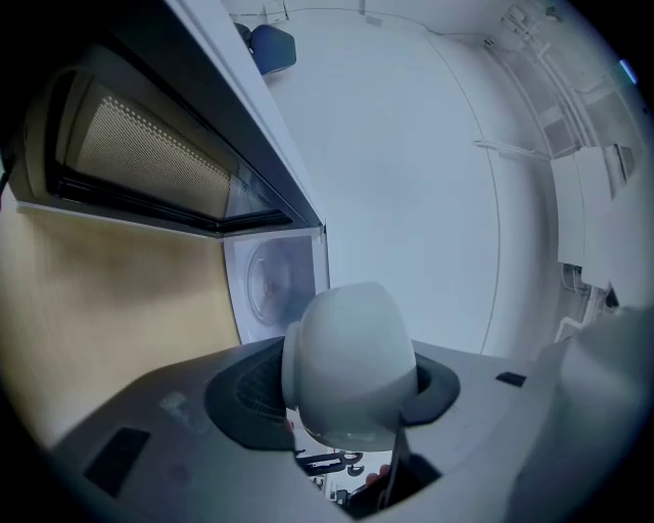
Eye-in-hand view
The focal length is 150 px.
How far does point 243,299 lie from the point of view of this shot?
314 millimeters.
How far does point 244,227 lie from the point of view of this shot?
241 millimeters.
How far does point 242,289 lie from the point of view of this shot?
316 millimeters.
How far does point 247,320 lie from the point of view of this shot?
321 millimeters.
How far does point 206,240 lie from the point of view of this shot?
260 millimeters.
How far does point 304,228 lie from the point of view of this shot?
260 millimeters.
